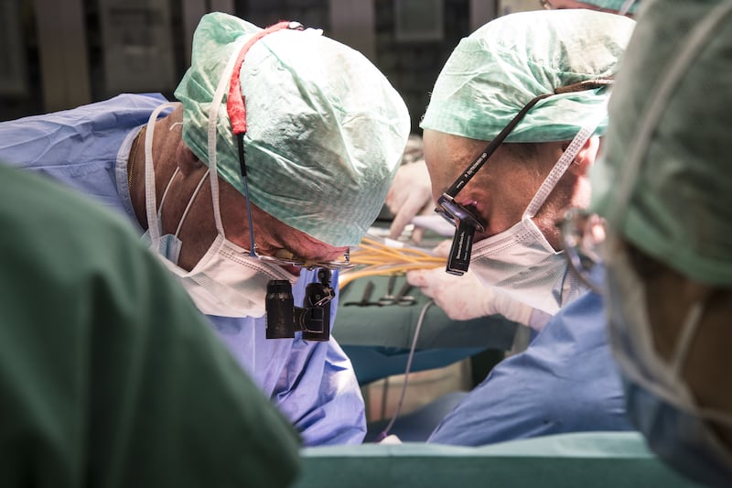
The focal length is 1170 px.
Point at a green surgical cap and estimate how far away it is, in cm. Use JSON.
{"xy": [299, 126], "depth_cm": 106.8}
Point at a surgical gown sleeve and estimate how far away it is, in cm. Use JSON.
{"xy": [545, 386], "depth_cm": 98.9}
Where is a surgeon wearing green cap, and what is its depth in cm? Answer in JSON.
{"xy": [514, 211], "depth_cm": 112.0}
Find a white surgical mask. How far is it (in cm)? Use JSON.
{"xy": [221, 259], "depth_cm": 114.0}
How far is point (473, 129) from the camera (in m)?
1.10
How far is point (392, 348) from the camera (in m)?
1.56
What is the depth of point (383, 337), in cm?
151.1
